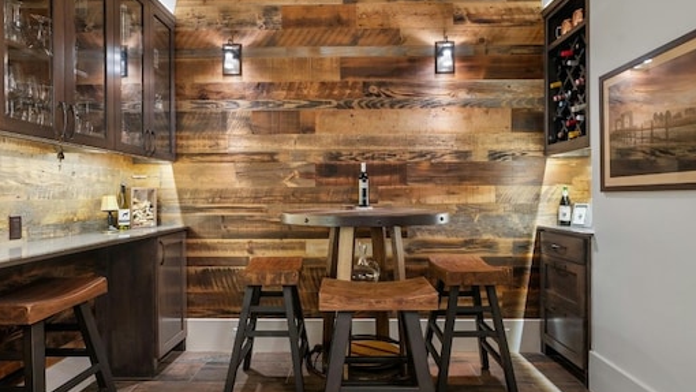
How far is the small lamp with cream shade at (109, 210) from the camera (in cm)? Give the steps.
Endpoints: (110, 194), (110, 230)
True size ≈ 22.2 cm
Size in pixels = 230 - 194 = 36 px
Focal length ≈ 480 px
Distance from the camera = focal length · true size / size in pixels = 480 · 22.2 / 36 = 296.0 cm
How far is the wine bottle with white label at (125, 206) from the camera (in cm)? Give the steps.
Endpoints: (124, 183), (124, 229)
True size ≈ 29.5 cm
Size in pixels = 229 - 183 = 46 px
Distance from the camera = focal length · true size / size in pixels = 480 · 29.5 / 46 = 307.8 cm
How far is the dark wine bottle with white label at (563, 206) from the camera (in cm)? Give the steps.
Endpoints: (566, 186), (563, 225)
True size ≈ 27.7 cm
Size in pixels = √((566 - 563)² + (225 - 186)²) = 39 px
Distance from the camera = focal length · true size / size in pixels = 480 · 27.7 / 39 = 340.9 cm
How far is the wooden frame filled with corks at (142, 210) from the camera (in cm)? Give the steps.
Endpoints: (143, 187), (143, 227)
True size ≈ 27.1 cm
Size in pixels = 227 - 187 = 40 px
Distance from the camera = focal length · true size / size in pixels = 480 · 27.1 / 40 = 325.2 cm
